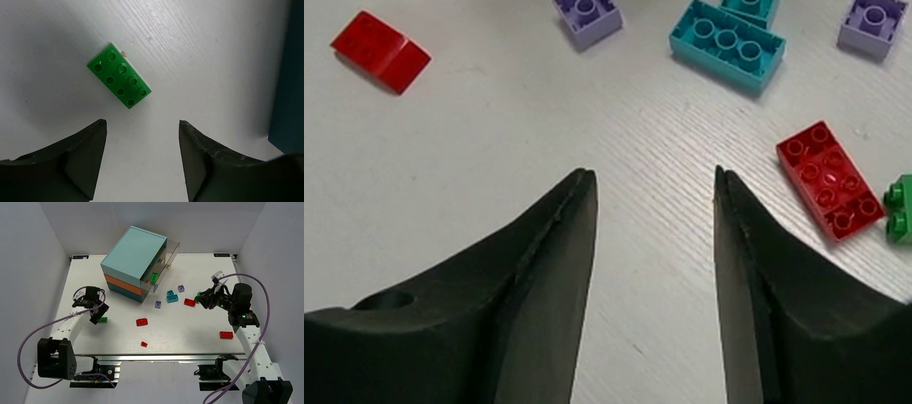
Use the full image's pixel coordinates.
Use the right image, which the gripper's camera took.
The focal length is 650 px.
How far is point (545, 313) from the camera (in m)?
0.098
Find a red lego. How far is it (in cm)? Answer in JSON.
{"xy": [828, 178], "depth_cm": 35.5}
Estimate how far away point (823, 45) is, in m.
0.409
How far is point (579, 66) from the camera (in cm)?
41.6
